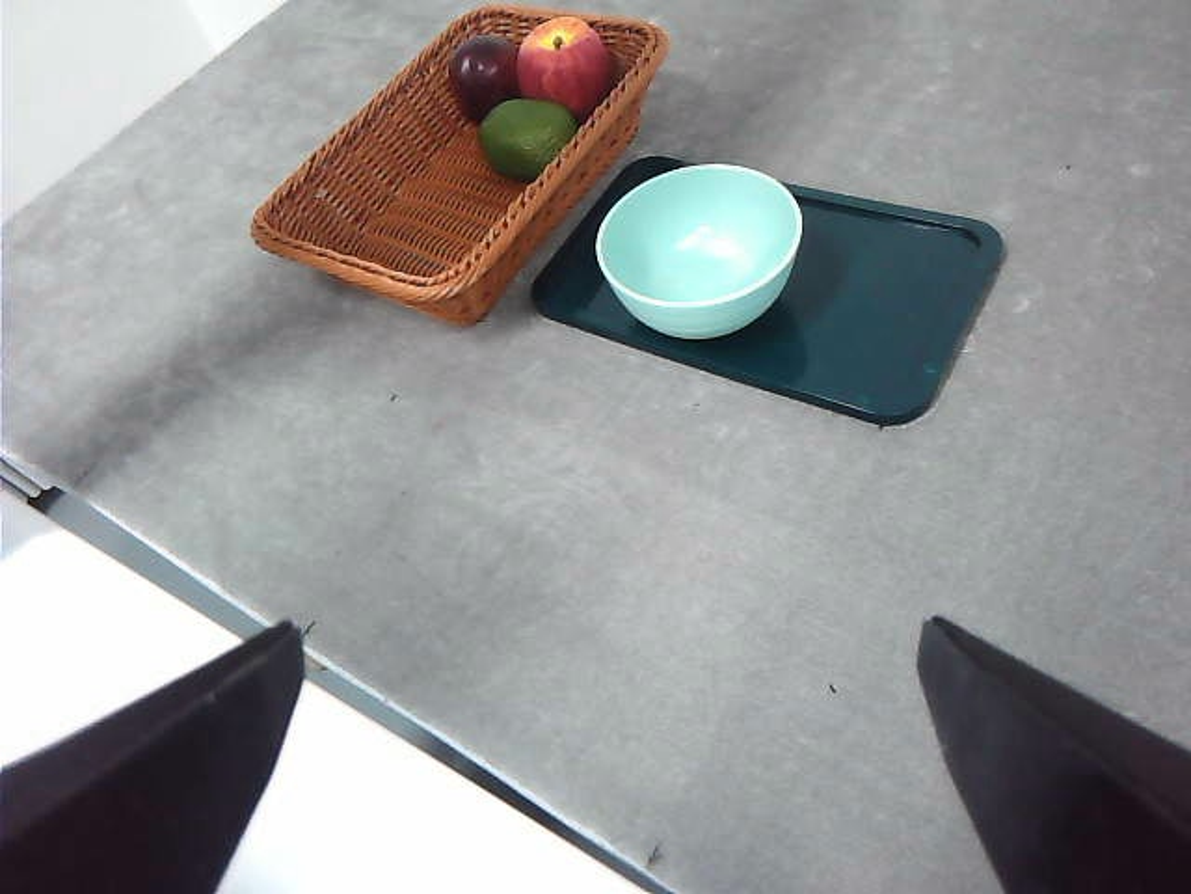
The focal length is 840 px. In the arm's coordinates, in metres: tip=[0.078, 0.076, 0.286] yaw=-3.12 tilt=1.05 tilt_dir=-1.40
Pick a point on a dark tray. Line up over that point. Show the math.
Dark tray: at (866, 326)
Spot straight below the gripper: below the image
Error right in the image: about 0.091 m
Error up in the image: about 0.308 m
Image right, in the arm's axes = (cos(yaw), sin(yaw)) = (cos(-3.12), sin(-3.12)) = (-1.000, -0.022)
Image up, in the arm's axes = (-sin(yaw), cos(yaw)) = (0.022, -1.000)
Move = error right * image right + error up * image up = 0.091 * (-1.000, -0.022) + 0.308 * (0.022, -1.000) = (-0.084, -0.310) m
New position = tip + move = (0.078, 0.076) + (-0.084, -0.310) = (-0.006, -0.234) m
Distance to move = sqrt((-0.084)^2 + (-0.310)^2) = 0.321 m
Already lined up (within 0.02 m)? 0.321 >= 0.02, so no
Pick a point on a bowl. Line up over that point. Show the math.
Bowl: at (696, 246)
Spot straight below the gripper: below the image
Error right in the image: about -0.003 m
Error up in the image: about 0.380 m
Image right, in the arm's axes = (cos(yaw), sin(yaw)) = (cos(-3.12), sin(-3.12)) = (-1.000, -0.022)
Image up, in the arm's axes = (-sin(yaw), cos(yaw)) = (0.022, -1.000)
Move = error right * image right + error up * image up = -0.003 * (-1.000, -0.022) + 0.380 * (0.022, -1.000) = (0.011, -0.380) m
New position = tip + move = (0.078, 0.076) + (0.011, -0.380) = (0.089, -0.304) m
Distance to move = sqrt(0.011^2 + (-0.380)^2) = 0.380 m
Already lined up (within 0.02 m)? 0.380 >= 0.02, so no
